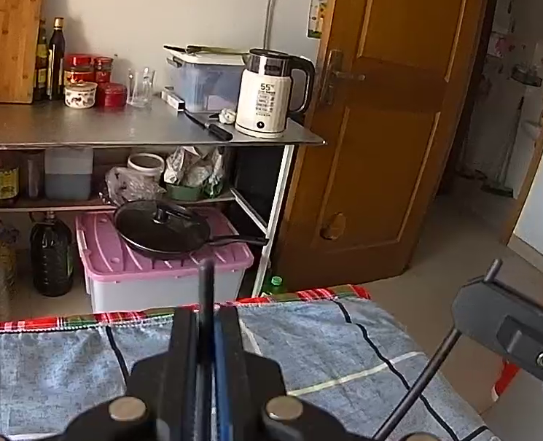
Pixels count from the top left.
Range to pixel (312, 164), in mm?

around 1532 millimeters

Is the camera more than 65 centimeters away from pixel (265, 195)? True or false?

true

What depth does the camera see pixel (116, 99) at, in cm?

around 131.5 centimeters

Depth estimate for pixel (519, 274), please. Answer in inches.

around 97.3 inches

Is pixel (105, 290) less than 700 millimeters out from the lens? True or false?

false

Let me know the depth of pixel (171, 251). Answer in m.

around 1.278 meters

